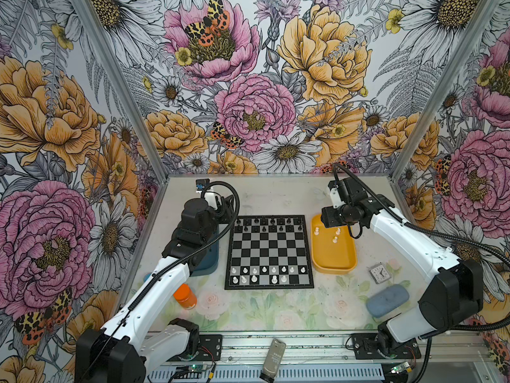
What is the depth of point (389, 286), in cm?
87.9
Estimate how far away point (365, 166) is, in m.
1.25
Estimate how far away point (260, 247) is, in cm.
95.8
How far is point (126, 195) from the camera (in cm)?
96.8
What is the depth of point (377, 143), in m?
1.14
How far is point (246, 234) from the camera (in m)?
0.98
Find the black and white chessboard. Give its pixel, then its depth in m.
(275, 254), 0.936 m
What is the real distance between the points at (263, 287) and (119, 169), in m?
0.70
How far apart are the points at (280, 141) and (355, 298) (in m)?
0.71
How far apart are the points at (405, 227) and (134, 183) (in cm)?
101.0
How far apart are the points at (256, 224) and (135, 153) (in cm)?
59.4
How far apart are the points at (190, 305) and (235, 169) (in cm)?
68.1
